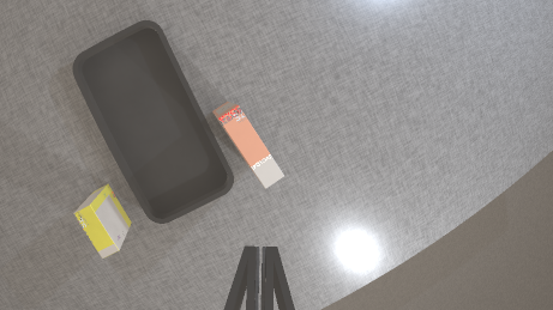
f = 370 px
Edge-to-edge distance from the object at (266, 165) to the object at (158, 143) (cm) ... 1.4 cm
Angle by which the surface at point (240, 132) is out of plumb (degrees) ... 90°
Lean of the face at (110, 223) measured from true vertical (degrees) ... 0°
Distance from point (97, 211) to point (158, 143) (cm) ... 14.0 cm
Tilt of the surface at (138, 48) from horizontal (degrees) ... 0°
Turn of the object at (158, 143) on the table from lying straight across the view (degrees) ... 65°
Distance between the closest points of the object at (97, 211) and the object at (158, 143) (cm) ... 3.5 cm
